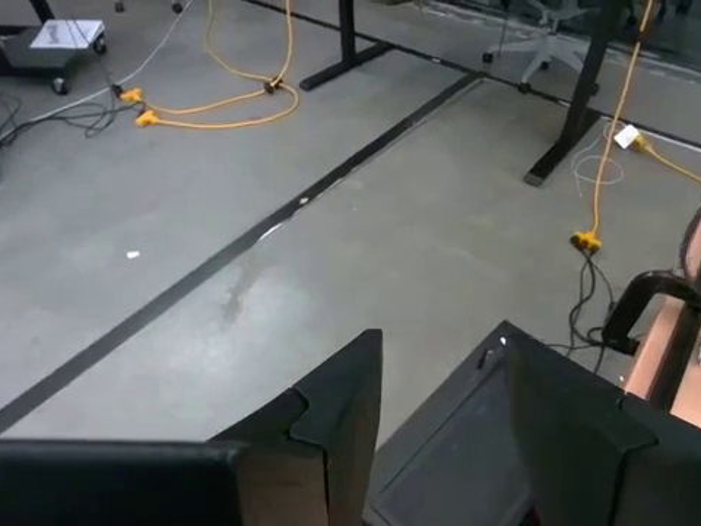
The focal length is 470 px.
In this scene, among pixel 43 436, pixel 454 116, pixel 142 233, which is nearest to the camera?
pixel 43 436

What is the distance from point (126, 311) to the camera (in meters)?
1.623

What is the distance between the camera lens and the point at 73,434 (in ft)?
4.398

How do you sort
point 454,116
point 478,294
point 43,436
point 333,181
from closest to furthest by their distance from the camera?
point 43,436, point 478,294, point 333,181, point 454,116

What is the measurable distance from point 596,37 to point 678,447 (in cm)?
218.3

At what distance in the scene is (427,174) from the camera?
2067 millimetres

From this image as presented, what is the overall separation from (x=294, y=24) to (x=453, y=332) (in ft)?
8.708

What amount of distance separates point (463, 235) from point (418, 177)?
1.324ft

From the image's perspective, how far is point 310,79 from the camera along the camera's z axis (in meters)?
2.677

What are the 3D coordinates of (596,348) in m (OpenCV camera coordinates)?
(0.781, 0.271, 1.422)

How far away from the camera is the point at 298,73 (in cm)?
275.6

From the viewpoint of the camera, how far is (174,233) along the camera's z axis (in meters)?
1.877

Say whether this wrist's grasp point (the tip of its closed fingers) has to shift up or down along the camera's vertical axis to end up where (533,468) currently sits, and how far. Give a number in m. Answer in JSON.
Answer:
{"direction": "down", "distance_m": 0.018}

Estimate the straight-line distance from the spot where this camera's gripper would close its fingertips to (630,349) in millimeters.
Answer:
570

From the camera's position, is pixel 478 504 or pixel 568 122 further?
pixel 568 122

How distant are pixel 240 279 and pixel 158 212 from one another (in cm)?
53.2

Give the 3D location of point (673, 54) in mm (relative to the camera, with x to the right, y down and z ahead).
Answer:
(2021, -1305, 2753)

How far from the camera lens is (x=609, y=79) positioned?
261.6 cm

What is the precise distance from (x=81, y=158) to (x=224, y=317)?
1226 millimetres

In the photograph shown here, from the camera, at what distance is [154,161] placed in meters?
2.214

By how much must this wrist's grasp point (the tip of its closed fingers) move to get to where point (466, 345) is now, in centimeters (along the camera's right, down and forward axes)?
(34.8, 24.1, 135.5)

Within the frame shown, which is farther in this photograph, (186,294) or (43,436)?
(186,294)

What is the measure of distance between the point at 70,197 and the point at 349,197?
114.5 cm

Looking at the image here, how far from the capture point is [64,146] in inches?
91.36

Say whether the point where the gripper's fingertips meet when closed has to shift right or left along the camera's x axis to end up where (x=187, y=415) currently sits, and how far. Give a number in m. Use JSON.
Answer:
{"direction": "left", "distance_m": 0.471}

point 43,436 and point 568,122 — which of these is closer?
point 43,436

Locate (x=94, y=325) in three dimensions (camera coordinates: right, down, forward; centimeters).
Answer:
(-81.6, 20.0, 159.2)
